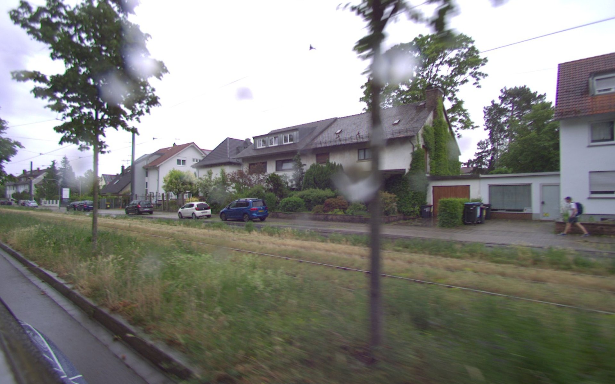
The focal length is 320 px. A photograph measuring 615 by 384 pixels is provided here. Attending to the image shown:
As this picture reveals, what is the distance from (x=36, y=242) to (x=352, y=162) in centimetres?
2298

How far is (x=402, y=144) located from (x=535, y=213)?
979cm

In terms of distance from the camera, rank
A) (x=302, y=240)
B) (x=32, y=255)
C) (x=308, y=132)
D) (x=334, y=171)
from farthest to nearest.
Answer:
1. (x=308, y=132)
2. (x=334, y=171)
3. (x=302, y=240)
4. (x=32, y=255)

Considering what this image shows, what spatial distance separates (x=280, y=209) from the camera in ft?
94.5

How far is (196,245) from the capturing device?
1125cm

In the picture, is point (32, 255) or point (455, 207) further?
point (455, 207)

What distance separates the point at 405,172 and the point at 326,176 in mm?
6179

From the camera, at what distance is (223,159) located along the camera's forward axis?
46.0 metres

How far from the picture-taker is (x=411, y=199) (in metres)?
24.3

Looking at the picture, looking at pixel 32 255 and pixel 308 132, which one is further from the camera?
pixel 308 132

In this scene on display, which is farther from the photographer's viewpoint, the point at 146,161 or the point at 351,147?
the point at 146,161

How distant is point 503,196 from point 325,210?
12.3 m

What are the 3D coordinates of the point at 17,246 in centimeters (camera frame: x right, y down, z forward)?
(-779, 147, 873)

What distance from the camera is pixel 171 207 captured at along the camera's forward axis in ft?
148

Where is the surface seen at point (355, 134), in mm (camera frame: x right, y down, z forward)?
(4814, -5016, 29232)

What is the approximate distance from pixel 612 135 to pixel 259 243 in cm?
2011

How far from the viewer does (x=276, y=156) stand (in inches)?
1353

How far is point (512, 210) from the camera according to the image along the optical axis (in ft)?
71.8

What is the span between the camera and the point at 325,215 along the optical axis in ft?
77.6

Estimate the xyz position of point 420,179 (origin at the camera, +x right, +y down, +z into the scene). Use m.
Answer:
(8.85, -0.88, 24.08)

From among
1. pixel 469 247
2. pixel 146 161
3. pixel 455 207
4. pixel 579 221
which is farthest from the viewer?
pixel 146 161

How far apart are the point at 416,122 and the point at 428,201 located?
6.24 m

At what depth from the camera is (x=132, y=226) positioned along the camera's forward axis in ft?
66.8
